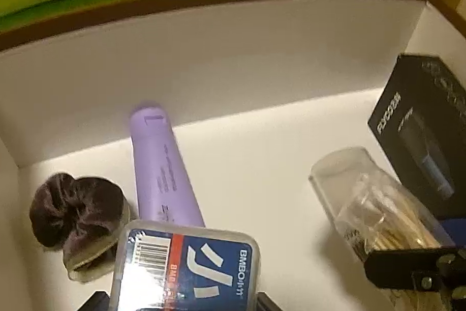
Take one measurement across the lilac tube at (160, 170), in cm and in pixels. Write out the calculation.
Physical span ≈ 3.3 cm
Edge pixels: (135, 179), (183, 162)
Apparent span = √((183 − 135)² + (179 − 162)²) = 51 px
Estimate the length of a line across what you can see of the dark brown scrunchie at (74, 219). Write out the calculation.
Physical span ≈ 5.2 cm
Edge pixels: (62, 257), (98, 176)
Apparent span = √((98 − 62)² + (257 − 176)²) = 89 px
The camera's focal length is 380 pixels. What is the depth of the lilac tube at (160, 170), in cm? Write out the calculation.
Depth = focal length × physical span / apparent span = 380 × 3.3 / 51 = 24.6 cm
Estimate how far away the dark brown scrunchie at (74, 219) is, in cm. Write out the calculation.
Depth = focal length × physical span / apparent span = 380 × 5.2 / 89 = 22.2 cm
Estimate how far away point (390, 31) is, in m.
0.24
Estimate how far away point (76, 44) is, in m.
0.19
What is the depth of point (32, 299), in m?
0.21
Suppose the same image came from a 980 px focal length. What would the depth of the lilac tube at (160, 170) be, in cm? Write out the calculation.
Depth = focal length × physical span / apparent span = 980 × 3.3 / 51 = 63.4 cm
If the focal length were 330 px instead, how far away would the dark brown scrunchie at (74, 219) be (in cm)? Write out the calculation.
Depth = focal length × physical span / apparent span = 330 × 5.2 / 89 = 19.3 cm
